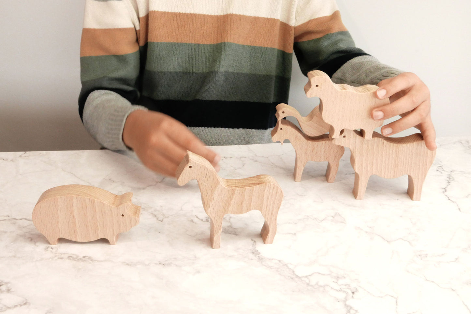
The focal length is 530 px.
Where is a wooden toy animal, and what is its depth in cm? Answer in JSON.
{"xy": [84, 213], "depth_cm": 60.1}
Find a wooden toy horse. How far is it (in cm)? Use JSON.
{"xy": [231, 195], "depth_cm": 60.6}
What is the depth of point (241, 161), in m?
0.806
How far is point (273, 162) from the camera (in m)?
0.813
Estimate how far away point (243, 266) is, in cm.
59.8
